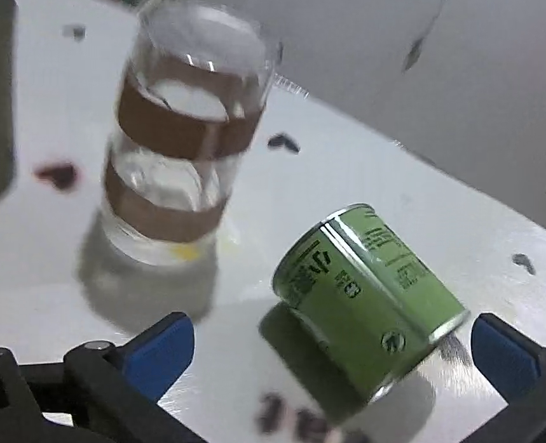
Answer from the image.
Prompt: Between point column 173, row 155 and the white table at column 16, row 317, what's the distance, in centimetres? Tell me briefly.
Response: ~11.6 centimetres

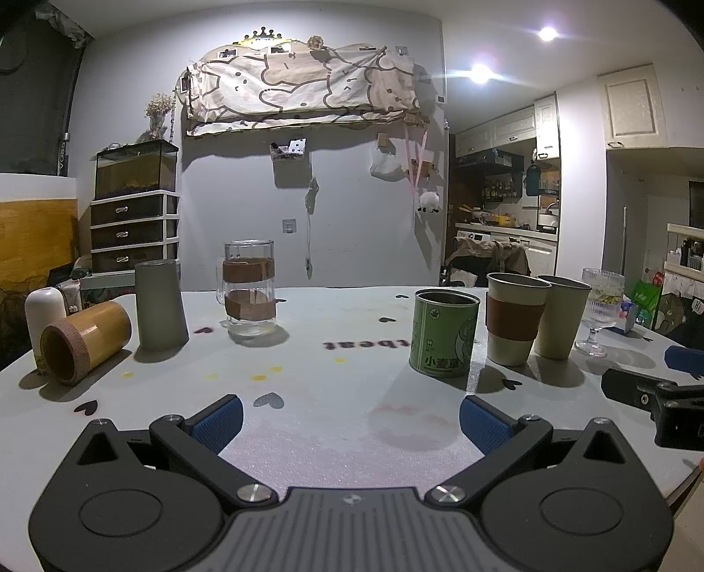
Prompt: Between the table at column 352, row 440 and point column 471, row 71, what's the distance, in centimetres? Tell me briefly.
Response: ~229.2 centimetres

